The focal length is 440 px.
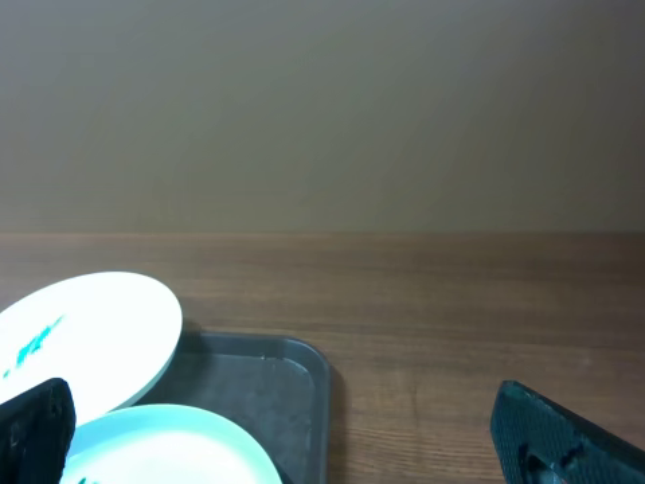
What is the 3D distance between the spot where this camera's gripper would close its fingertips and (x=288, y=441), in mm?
237

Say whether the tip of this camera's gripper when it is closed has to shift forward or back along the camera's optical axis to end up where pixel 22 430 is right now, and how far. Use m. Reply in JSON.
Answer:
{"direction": "back", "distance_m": 0.023}

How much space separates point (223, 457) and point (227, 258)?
310 millimetres

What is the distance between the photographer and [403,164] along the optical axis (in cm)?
58.6

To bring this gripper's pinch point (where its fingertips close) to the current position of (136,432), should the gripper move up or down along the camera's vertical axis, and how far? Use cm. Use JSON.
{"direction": "down", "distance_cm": 9.9}

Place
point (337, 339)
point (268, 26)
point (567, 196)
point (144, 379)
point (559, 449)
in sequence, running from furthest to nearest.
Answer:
point (567, 196), point (268, 26), point (337, 339), point (144, 379), point (559, 449)

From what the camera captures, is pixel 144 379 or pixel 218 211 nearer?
pixel 144 379

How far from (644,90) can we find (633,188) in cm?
12.4

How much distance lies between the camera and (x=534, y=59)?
52.7 centimetres

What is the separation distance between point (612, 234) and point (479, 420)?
16.65 inches

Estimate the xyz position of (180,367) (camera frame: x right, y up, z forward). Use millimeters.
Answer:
(-124, -110, 371)

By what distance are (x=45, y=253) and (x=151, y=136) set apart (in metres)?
0.224

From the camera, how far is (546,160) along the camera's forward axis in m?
0.581

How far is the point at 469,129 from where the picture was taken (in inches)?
22.23

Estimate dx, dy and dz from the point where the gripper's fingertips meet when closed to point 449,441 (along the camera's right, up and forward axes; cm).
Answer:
(9.6, -10.4, 21.6)

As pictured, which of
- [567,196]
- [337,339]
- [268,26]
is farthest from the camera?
[567,196]

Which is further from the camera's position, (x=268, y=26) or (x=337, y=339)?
(x=268, y=26)

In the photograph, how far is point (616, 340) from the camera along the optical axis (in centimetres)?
41.2

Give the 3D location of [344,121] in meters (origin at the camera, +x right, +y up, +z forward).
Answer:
(0.027, 0.154, 0.562)

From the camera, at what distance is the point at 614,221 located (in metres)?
0.616

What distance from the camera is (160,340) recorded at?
1.195ft

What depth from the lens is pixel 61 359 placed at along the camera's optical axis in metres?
0.366

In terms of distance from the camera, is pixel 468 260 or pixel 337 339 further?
pixel 468 260

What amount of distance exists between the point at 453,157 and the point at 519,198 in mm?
108

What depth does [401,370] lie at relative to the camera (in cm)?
37.5

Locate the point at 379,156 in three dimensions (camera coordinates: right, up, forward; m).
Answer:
(0.074, 0.112, 0.582)

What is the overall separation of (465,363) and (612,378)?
4.37 inches
